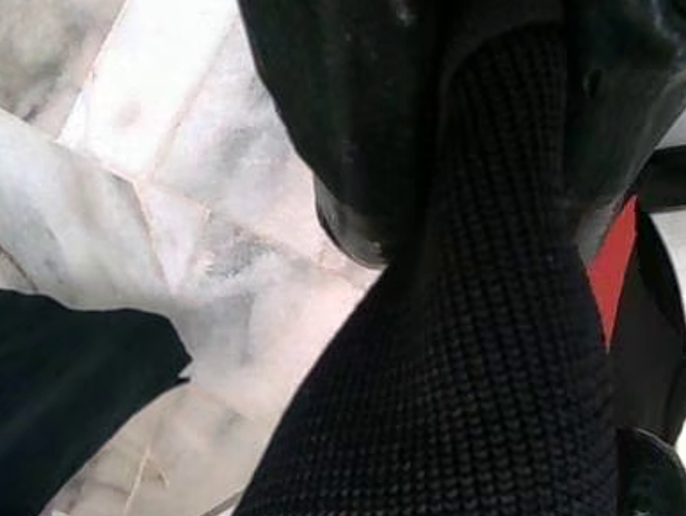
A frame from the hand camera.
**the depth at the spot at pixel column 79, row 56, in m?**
0.936 m.

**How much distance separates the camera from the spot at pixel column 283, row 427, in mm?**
71 mm.

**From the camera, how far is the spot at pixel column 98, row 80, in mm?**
941 mm.

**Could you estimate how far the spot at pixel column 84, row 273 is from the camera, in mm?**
1060 mm.

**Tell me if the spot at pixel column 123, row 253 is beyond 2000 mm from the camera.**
No.

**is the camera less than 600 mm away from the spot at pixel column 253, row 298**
No.

